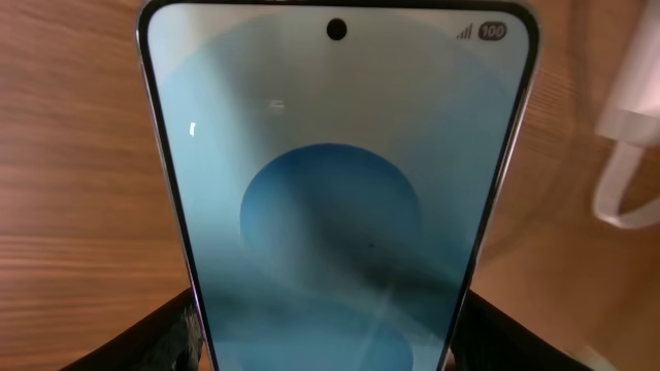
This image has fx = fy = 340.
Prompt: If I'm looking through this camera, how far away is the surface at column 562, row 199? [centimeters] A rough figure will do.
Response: 33 centimeters.

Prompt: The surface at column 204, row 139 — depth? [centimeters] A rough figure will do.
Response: 6 centimeters.

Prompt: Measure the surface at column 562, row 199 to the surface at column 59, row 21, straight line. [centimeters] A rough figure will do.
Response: 39 centimeters.

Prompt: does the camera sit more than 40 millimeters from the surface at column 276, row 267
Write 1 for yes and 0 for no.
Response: 1

